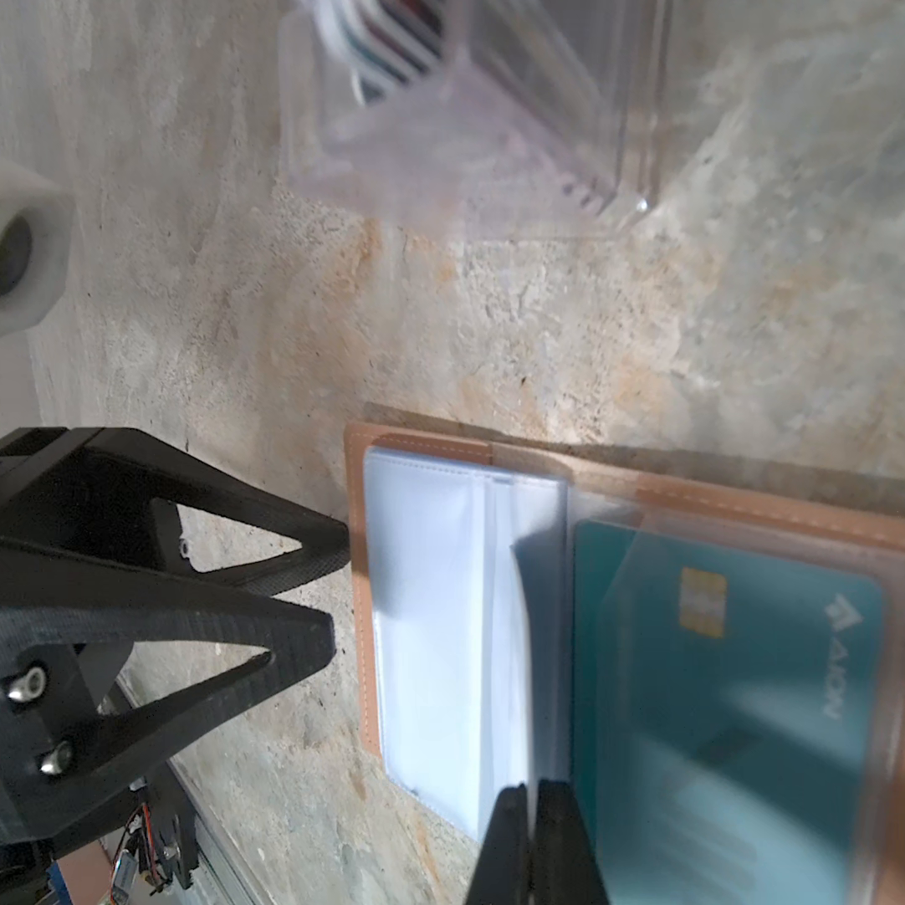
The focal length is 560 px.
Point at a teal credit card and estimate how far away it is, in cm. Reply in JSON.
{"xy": [727, 644], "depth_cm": 9.8}
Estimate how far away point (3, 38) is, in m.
0.408
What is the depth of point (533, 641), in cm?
12.9
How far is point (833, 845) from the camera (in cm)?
9.2
